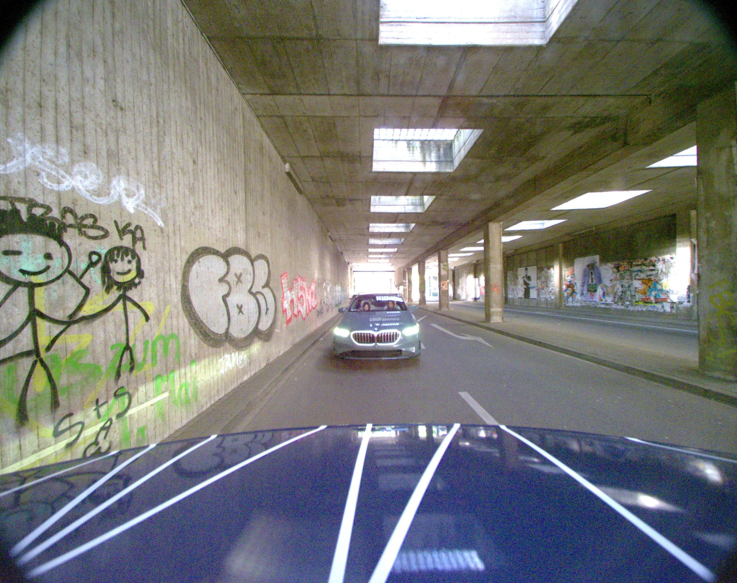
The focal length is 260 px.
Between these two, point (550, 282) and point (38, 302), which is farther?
point (550, 282)

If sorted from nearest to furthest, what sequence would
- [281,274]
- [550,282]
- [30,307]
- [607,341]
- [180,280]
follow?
[30,307] < [180,280] < [281,274] < [607,341] < [550,282]

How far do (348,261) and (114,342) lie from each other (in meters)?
26.8

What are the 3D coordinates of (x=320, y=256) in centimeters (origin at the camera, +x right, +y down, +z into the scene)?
(-228, -177, 1199)

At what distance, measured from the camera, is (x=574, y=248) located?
16641 mm

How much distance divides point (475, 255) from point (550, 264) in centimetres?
763

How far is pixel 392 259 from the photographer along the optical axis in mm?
26714

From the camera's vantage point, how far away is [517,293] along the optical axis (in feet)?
75.8

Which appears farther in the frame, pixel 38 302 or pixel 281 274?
pixel 281 274

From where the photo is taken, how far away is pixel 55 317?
1.77 meters

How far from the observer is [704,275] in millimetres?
3817

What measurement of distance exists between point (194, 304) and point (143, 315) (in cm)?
73

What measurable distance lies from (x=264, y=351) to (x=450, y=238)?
42.6 ft

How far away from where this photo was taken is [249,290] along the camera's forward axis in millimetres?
4673

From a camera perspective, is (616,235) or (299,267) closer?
(299,267)

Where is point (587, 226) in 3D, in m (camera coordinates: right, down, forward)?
(12.05, -3.75, 14.34)

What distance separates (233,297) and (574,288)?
19928 millimetres

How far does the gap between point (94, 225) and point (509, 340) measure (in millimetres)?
8992

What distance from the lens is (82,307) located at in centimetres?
192

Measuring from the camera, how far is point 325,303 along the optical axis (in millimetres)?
13093

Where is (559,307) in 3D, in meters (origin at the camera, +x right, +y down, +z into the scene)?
(13.04, 0.93, 17.80)

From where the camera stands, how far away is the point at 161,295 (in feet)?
8.84

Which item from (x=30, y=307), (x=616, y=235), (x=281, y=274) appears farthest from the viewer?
(x=616, y=235)
